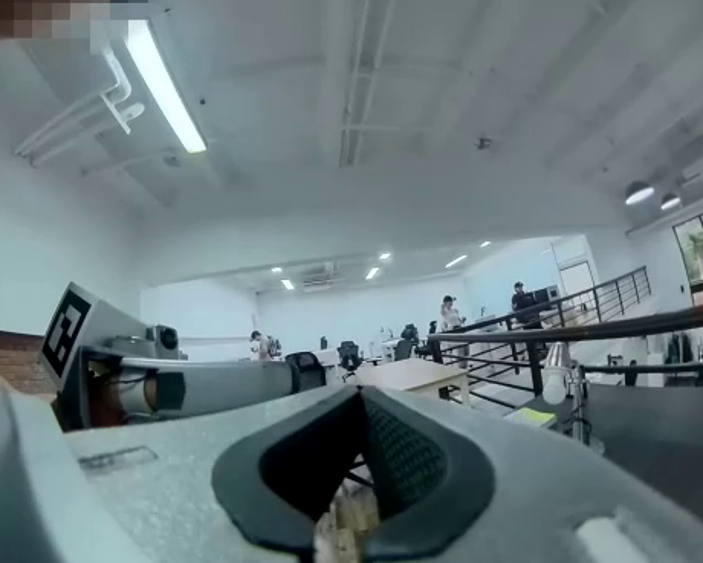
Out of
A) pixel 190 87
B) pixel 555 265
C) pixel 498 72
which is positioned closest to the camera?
pixel 190 87

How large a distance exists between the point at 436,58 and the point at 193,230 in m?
3.38

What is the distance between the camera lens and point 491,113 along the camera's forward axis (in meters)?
2.31

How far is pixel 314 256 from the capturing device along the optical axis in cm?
268.9

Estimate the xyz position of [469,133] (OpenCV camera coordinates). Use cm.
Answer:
(169.4, -212.5, 271.5)

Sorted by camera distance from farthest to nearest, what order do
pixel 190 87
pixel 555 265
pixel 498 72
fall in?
pixel 555 265, pixel 498 72, pixel 190 87

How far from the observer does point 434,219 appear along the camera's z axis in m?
2.90

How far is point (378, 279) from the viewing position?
17.063 feet

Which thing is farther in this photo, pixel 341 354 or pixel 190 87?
pixel 341 354

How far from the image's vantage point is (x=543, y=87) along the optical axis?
70.73 inches

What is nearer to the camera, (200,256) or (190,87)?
(190,87)

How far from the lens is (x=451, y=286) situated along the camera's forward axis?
5301 mm

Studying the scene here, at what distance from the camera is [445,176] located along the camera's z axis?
9.784 feet

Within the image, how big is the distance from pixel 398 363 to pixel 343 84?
118.44 inches

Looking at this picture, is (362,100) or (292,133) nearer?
(362,100)

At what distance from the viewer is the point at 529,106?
211.6cm

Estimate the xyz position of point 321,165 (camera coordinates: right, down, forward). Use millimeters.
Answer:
(-407, -1521, 2833)

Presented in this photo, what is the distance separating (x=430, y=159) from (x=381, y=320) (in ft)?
11.43

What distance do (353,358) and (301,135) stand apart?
4.41 metres

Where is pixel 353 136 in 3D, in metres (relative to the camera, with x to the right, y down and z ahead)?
(0.012, -1.686, 2.412)

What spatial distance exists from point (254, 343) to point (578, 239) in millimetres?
7512

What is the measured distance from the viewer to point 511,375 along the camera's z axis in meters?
2.73

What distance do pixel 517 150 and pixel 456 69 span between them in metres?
2.17
